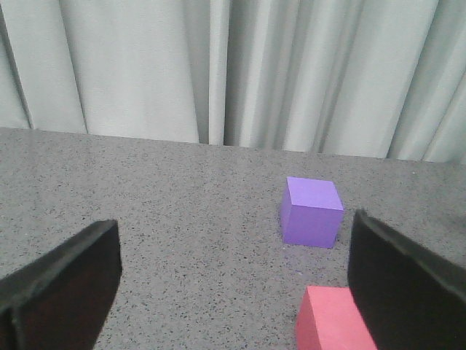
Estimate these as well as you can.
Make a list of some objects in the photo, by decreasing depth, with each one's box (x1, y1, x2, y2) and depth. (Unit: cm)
white curtain: [0, 0, 466, 163], 60.5 cm
purple block: [280, 176, 344, 248], 41.6 cm
red block: [296, 286, 376, 350], 28.6 cm

